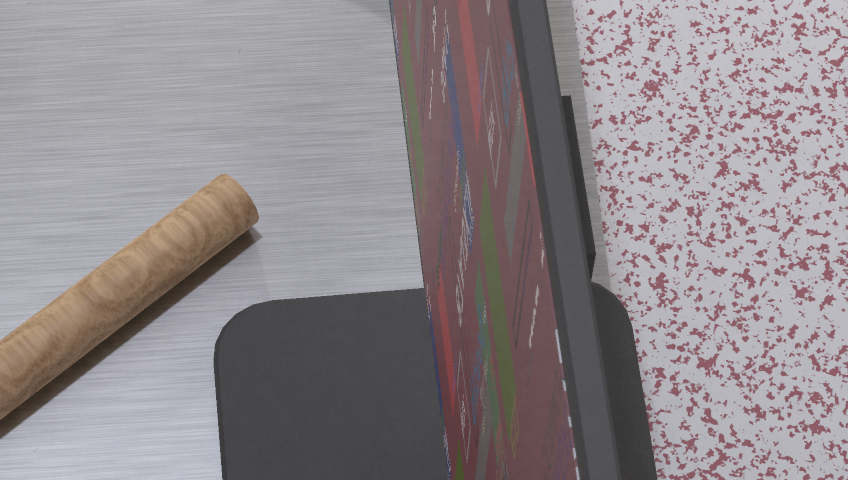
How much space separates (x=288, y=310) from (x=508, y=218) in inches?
15.55

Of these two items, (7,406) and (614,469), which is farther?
(7,406)

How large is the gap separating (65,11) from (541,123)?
562mm

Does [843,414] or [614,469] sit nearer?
[614,469]

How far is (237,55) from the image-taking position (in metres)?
1.128

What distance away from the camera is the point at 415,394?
1.040 meters

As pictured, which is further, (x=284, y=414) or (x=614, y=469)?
(x=284, y=414)

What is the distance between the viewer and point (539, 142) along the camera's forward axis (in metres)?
0.608

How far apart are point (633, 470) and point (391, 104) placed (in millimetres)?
199

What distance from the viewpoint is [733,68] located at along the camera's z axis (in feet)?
3.719

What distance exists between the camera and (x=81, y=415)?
104.2 centimetres

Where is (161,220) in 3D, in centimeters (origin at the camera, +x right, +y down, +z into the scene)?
(-10.7, -0.8, 106.3)

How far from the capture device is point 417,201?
970mm

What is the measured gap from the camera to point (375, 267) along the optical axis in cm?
107.9

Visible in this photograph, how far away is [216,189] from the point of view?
1066 millimetres

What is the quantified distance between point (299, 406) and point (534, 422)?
395 millimetres

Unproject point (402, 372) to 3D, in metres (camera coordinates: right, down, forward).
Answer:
(-0.009, 0.053, 1.045)

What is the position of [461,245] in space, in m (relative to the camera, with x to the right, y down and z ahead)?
(0.012, 0.002, 0.807)

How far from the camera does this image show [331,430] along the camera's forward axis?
1.031m

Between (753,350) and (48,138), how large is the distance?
0.308m

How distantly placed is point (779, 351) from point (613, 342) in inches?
2.75
